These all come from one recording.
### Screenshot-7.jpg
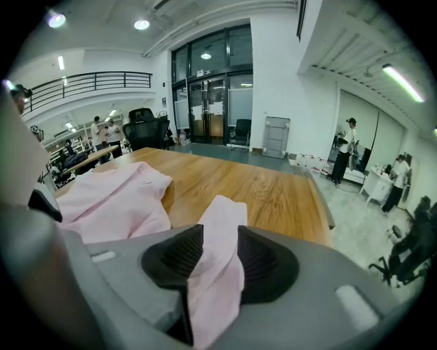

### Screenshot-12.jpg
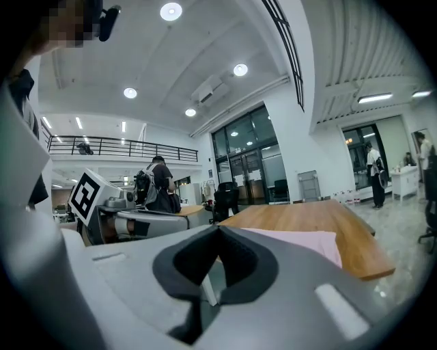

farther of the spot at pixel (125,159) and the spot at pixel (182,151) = the spot at pixel (182,151)
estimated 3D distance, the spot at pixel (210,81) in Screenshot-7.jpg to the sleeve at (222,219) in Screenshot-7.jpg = 4.38 m
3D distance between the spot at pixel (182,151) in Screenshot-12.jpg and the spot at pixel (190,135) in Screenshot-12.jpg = 1.43 m
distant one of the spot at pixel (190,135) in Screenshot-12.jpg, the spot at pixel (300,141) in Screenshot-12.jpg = the spot at pixel (190,135) in Screenshot-12.jpg
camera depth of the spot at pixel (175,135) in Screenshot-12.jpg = 5.76 m
